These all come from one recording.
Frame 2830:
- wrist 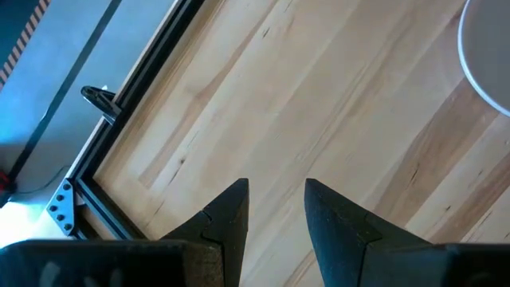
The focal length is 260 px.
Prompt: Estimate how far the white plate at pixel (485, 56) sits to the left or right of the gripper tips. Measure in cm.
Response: 21.4cm right

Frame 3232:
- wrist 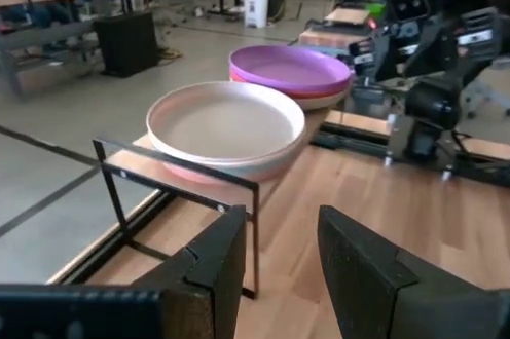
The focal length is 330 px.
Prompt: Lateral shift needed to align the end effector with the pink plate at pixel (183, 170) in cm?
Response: 8.6cm left

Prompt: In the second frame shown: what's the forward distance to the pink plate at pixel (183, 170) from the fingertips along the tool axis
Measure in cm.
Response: ~22.3cm

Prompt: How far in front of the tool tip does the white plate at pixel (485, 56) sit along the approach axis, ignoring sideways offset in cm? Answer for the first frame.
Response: ~16.9cm

